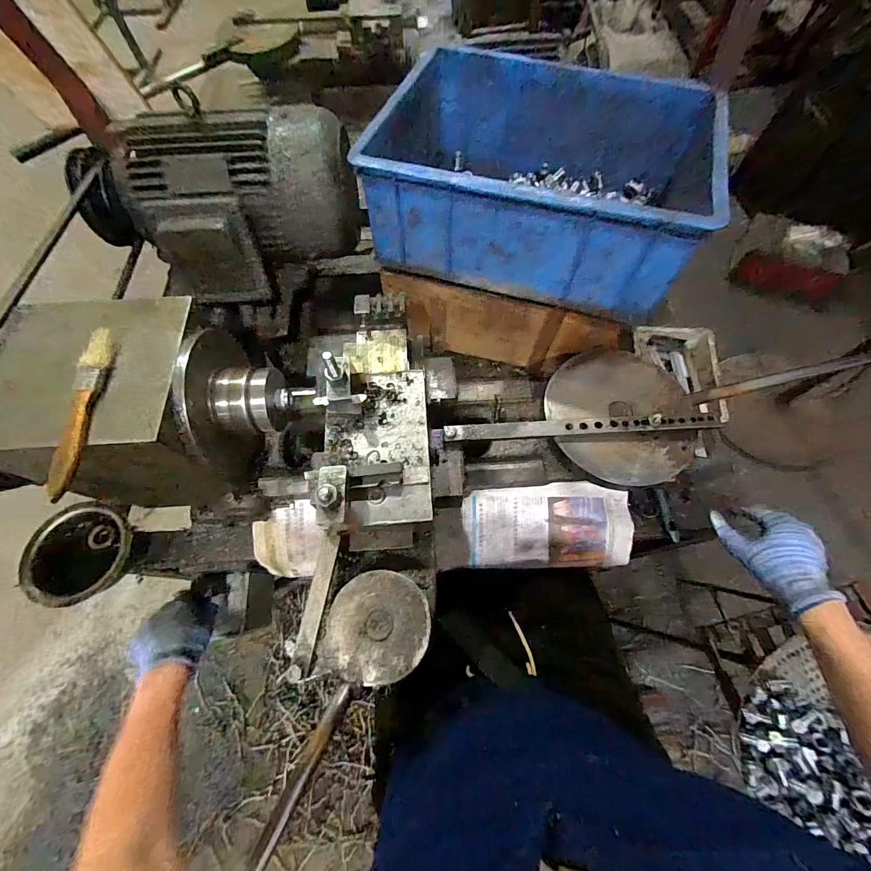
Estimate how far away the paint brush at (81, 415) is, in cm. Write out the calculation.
Edges: (108, 329), (49, 500)
Physical size parallel to the image plane ~ 15.0 cm
Size in the image = sqrt((108 - 49)**2 + (500 - 329)**2) = 181 px
Focal length ~ 390 px
Distance from the camera = focal length * physical size / size in the image = 390 * 15.0 / 181 = 32.3 cm
